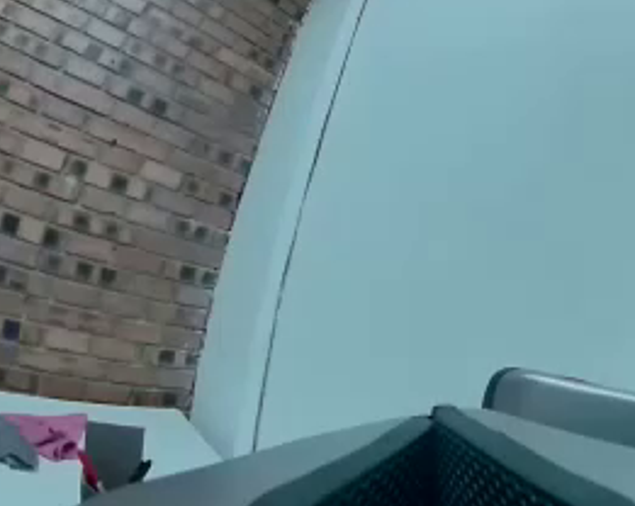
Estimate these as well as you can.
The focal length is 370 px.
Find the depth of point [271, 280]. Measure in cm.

80.5 cm

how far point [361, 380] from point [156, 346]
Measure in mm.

721 mm

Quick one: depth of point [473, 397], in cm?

39.8 cm

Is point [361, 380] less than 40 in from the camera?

yes

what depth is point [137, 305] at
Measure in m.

1.023 m

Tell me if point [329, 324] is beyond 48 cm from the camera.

yes

